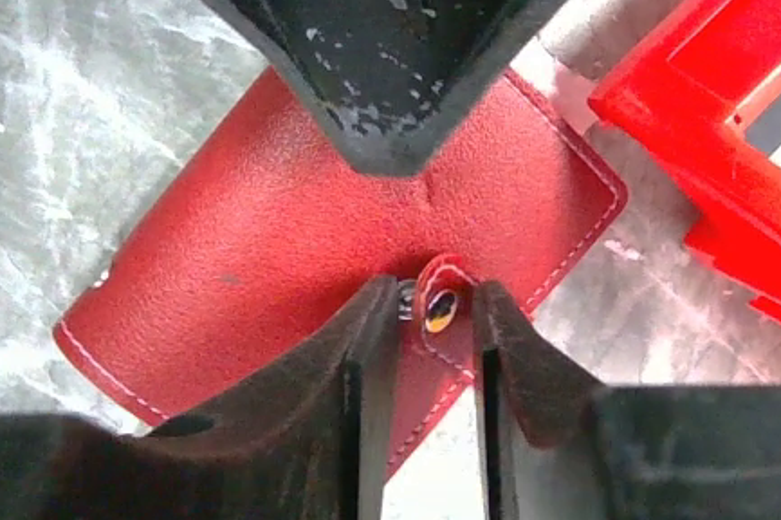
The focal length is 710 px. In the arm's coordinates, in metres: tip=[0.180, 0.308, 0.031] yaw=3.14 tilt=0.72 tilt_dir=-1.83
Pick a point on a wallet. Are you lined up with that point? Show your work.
Wallet: at (269, 232)
Where the gripper would land if it went straight down: (441, 277)
Gap right in the picture ≈ -0.036 m
Gap up in the picture ≈ 0.012 m
Picture right, in the arm's axes = (cos(yaw), sin(yaw)) = (cos(3.14), sin(3.14)) = (-1.000, 0.002)
Picture up, in the arm's axes = (-sin(yaw), cos(yaw)) = (-0.002, -1.000)
Move = gap right · picture right + gap up · picture up = -0.036 · (-1.000, 0.002) + 0.012 · (-0.002, -1.000) = (0.036, -0.012) m
New position = tip + move = (0.180, 0.308) + (0.036, -0.012) = (0.216, 0.296) m
Length of the move = √(0.036² + (-0.012)²) = 0.038 m
Lined up (within 0.02 m)? 0.038 ≥ 0.02, so no
